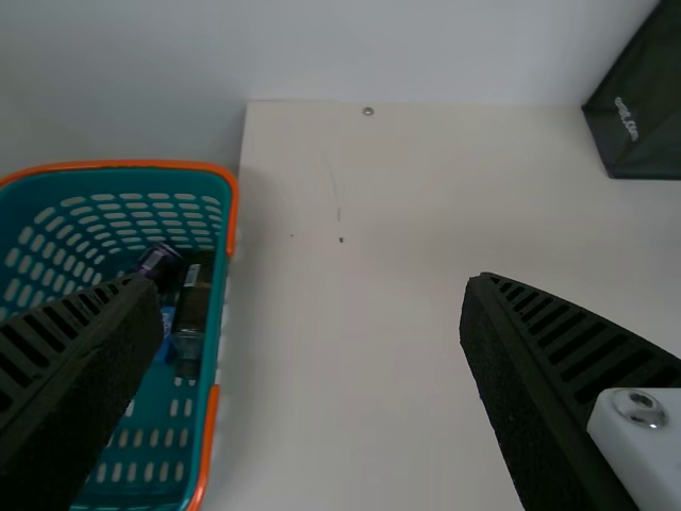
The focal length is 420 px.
Q: Would the spot at (95,111) be farther from the viewpoint than the spot at (605,269)?
Options: Yes | No
A: Yes
Q: What distance separates the spot at (452,47) from the camera?
Options: 33.5 inches | 7.3 inches | 12.1 inches | 20.2 inches
A: 20.2 inches
Q: distance from camera to the spot at (138,254)?
Options: 40.3 inches | 14.2 inches | 23.9 inches
A: 23.9 inches
Q: How far is the spot at (411,302) from me, looking through this camera?
Options: 17.8 inches | 36.0 inches
A: 17.8 inches
